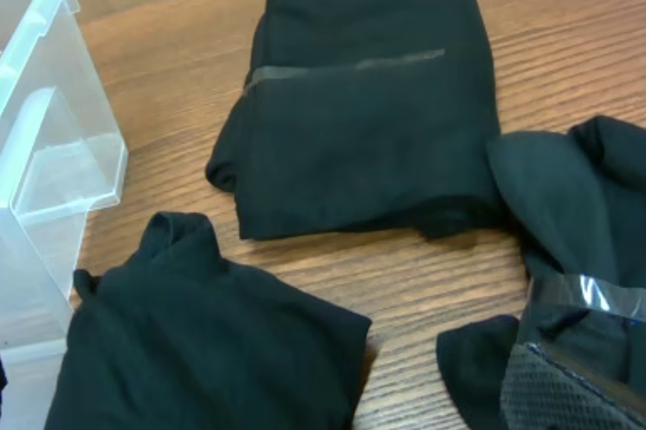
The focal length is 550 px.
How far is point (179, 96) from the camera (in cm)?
43.4
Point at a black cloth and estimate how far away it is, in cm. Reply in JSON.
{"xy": [360, 129], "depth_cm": 29.4}
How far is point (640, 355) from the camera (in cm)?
17.9
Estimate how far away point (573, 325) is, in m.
0.192
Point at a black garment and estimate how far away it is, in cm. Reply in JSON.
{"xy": [211, 380], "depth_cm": 20.4}
